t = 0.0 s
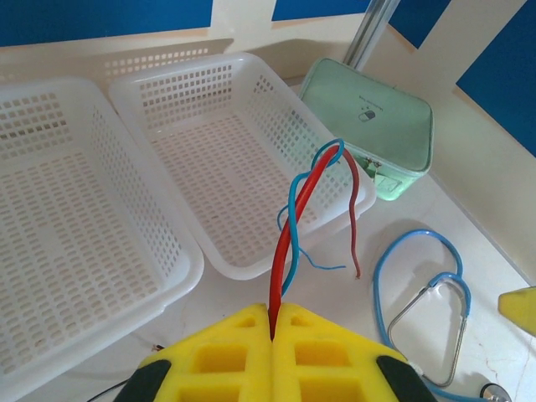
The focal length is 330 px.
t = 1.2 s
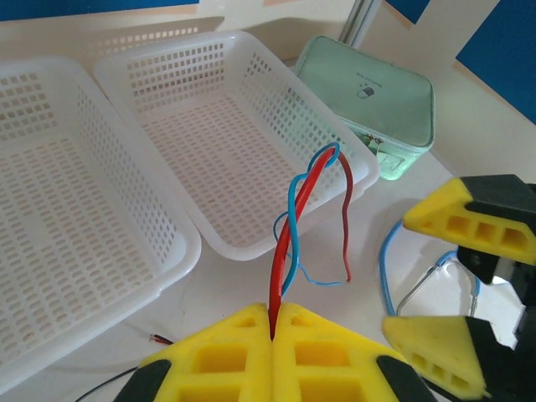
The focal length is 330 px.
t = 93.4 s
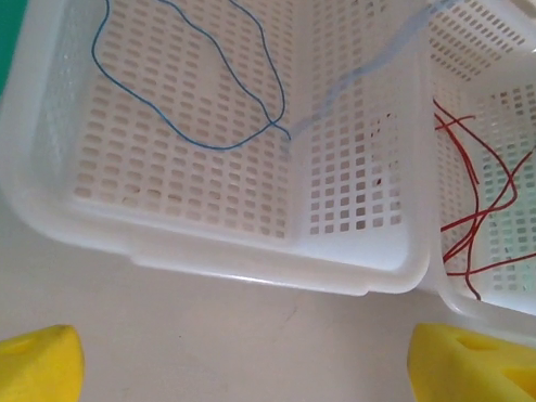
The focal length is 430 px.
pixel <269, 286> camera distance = 340 mm
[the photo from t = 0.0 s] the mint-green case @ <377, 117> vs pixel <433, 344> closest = Pixel <433, 344>
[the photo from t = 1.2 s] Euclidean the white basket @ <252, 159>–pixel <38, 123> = 305 mm
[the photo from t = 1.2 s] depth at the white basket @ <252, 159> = 532 mm
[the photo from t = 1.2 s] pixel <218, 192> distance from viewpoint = 483 mm
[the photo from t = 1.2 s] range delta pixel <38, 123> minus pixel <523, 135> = -131 mm
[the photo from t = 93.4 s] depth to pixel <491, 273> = 499 mm
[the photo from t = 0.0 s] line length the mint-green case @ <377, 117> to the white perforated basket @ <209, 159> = 310 mm
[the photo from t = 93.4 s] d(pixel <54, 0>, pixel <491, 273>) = 501 mm
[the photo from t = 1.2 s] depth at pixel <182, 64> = 519 mm
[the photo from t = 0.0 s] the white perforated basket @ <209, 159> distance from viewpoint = 553 mm
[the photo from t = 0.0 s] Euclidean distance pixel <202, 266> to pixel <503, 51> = 622 mm
